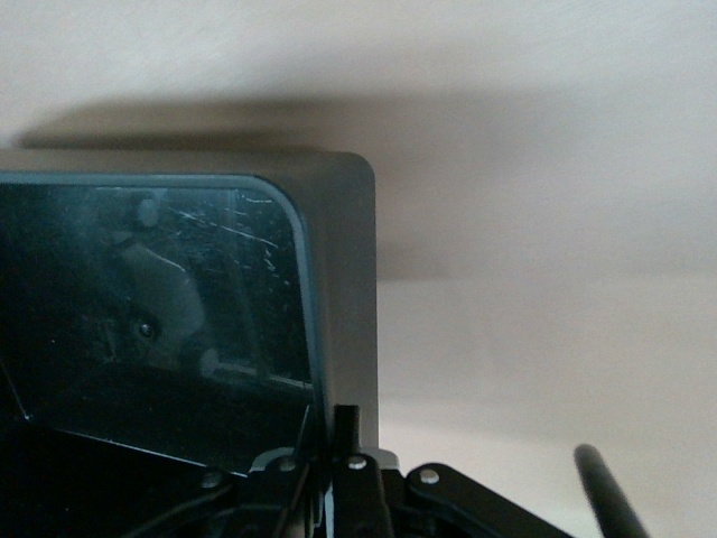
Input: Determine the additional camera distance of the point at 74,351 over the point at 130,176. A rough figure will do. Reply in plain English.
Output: The distance from the camera to the point at 74,351 exceeds that to the point at 130,176 by 8 inches.
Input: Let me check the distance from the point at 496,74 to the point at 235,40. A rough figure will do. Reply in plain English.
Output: A straight line from the point at 496,74 to the point at 235,40 would be 6 inches long.
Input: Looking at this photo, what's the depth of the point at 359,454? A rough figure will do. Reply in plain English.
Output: From where the picture was taken, the point at 359,454 is about 5 inches away.
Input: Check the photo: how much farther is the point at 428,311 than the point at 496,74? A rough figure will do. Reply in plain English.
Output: Compared with the point at 496,74, the point at 428,311 is farther from the lens by 3 inches.
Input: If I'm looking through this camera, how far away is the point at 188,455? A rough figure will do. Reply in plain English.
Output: The point at 188,455 has a depth from the camera of 11 inches.
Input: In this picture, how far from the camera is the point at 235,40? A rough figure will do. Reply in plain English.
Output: Seen from the camera, the point at 235,40 lies at a depth of 10 inches.
